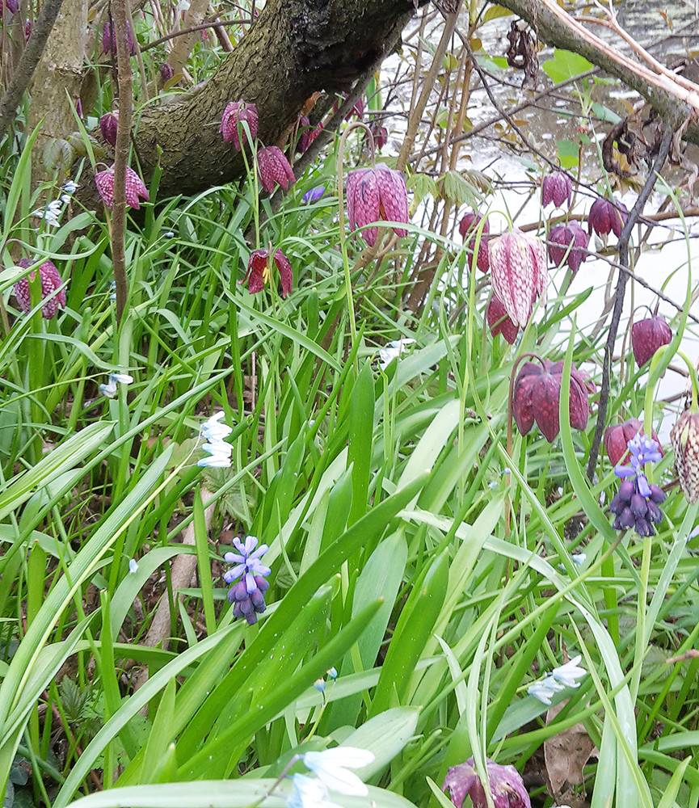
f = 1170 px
### What's the minimum gripper opening that fits around the dark maroon flower bell at (548,398) in cm? Reply in plain English.
To fit around the dark maroon flower bell at (548,398), the fingers should spread 3.6 centimeters.

### The length of the drooping flower head at (637,489) is what in cm? Reply in plain English.
In real life, the drooping flower head at (637,489) is about 4.0 centimeters long.

### Which one's further back, the drooping flower head at (637,489) or the leaning tree branch at (621,295)? Reply in plain English.
In this photo, of the drooping flower head at (637,489) and the leaning tree branch at (621,295), the more distant one is the leaning tree branch.

